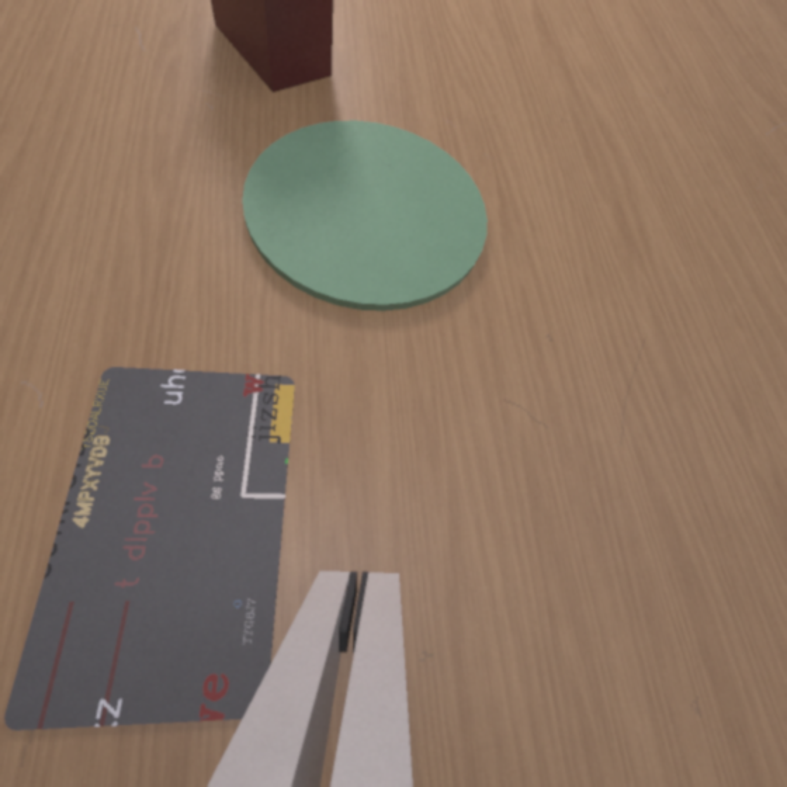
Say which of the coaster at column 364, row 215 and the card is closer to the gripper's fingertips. The card.
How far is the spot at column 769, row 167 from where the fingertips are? 272 millimetres.
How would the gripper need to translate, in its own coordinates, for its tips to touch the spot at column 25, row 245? 110 millimetres to the left / 84 millimetres up / 48 millimetres forward.
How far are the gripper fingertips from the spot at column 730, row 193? 235 millimetres.
